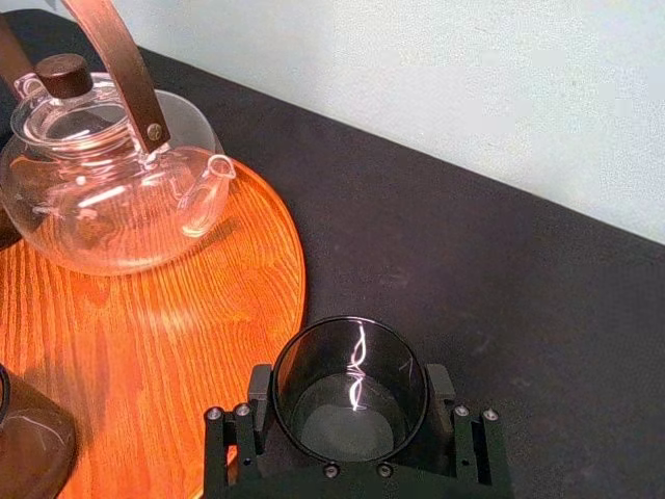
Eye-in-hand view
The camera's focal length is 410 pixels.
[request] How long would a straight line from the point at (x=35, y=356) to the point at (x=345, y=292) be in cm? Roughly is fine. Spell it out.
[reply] Nineteen centimetres.
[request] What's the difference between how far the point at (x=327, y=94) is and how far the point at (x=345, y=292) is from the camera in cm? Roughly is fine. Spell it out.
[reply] Thirteen centimetres.
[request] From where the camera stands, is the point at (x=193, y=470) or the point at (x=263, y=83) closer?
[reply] The point at (x=193, y=470).
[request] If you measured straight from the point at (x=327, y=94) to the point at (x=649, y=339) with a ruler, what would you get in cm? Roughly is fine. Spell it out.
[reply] Thirty-two centimetres.
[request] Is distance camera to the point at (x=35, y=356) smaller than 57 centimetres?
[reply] Yep.
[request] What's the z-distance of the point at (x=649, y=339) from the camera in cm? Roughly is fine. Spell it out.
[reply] Twenty-four centimetres.
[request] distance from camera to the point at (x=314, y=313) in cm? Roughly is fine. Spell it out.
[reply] Twenty-six centimetres.
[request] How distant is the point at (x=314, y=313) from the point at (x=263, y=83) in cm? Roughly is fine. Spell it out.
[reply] Thirty centimetres.
